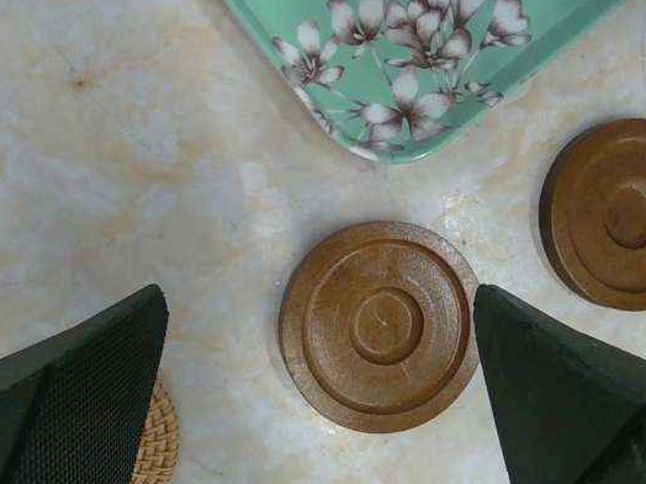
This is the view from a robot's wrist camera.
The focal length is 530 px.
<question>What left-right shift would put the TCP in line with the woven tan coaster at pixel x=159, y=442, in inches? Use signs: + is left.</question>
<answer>+3.1</answer>
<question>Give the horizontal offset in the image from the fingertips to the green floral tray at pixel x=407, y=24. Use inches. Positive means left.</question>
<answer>-1.8</answer>
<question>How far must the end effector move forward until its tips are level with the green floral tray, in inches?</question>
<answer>7.2</answer>
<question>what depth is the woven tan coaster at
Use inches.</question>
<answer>10.2</answer>
